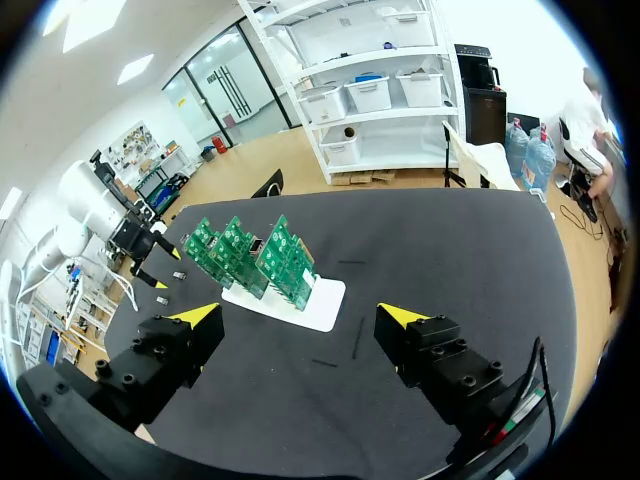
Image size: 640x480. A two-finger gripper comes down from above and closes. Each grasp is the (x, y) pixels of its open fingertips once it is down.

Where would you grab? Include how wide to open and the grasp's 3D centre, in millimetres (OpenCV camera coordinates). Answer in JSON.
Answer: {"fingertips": [[265, 287], [295, 230]], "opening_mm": 76, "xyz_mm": [-27, 25, 225]}

